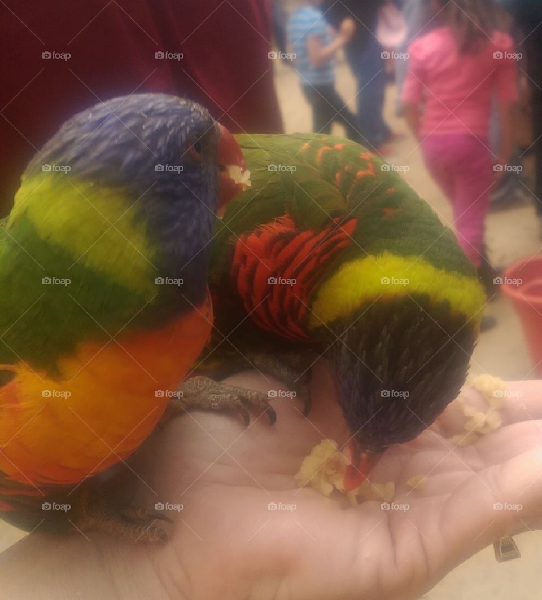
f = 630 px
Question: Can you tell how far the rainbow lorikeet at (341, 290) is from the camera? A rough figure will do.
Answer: The rainbow lorikeet at (341, 290) is at a depth of 24 cm.

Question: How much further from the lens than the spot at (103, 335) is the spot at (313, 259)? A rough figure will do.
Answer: From the camera, the spot at (313, 259) is more distant than the spot at (103, 335) by 6 cm.

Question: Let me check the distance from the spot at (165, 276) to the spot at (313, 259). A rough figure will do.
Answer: The segment joining the spot at (165, 276) and the spot at (313, 259) has a length of 8 cm.

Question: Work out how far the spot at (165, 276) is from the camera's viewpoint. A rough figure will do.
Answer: The spot at (165, 276) has a depth from the camera of 18 cm.

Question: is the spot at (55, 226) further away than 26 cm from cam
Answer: Nope

